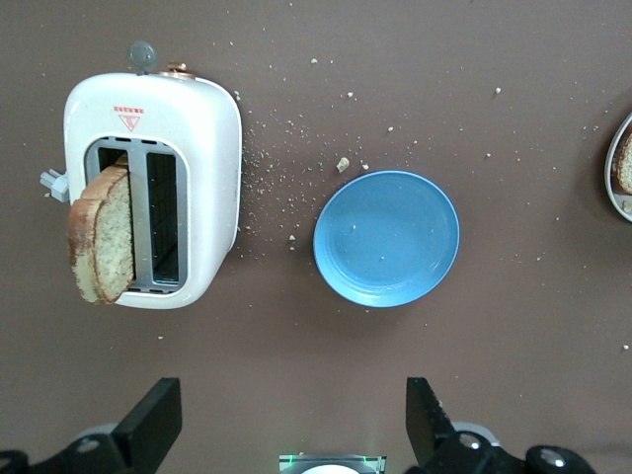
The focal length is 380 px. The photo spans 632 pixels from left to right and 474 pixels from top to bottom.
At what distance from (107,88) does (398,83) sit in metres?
0.320

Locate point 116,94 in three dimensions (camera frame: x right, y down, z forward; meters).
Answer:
(-0.166, -0.120, 0.309)

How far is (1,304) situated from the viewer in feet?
1.821

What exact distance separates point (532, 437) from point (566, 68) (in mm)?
624

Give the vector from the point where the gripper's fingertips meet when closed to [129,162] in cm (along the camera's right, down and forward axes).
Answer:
(-15.7, -13.2, 17.1)

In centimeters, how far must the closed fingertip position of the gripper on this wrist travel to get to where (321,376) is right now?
49.0

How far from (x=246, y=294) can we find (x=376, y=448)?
0.387 m

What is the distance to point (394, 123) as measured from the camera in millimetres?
485

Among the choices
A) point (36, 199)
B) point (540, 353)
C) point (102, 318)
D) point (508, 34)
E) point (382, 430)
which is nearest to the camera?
point (508, 34)

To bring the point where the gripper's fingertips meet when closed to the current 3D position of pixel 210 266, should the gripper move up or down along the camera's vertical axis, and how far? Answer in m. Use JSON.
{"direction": "up", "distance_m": 0.037}

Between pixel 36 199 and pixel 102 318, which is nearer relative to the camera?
pixel 36 199

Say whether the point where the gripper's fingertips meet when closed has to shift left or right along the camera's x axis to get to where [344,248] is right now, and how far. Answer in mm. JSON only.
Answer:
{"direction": "right", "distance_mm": 45}

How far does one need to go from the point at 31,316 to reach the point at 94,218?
1.326 feet

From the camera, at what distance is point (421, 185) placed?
1.627 ft

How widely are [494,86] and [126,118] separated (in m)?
0.418

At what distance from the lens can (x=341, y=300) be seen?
1.889 feet

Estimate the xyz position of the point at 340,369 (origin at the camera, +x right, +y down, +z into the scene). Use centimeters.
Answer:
(3.3, 20.9, 62.3)

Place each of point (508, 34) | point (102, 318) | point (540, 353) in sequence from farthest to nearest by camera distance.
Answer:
1. point (540, 353)
2. point (102, 318)
3. point (508, 34)

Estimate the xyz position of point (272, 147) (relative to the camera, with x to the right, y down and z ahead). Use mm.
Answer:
(-61, -120, 490)

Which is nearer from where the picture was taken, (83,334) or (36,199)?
(36,199)

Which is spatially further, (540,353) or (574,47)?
(540,353)

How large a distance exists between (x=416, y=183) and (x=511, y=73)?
17.4 centimetres

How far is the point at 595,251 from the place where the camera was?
1.841ft

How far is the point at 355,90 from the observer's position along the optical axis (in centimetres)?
46.8

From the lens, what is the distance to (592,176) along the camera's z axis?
51.9cm

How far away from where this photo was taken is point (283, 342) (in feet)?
1.964

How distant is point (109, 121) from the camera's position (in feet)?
1.037
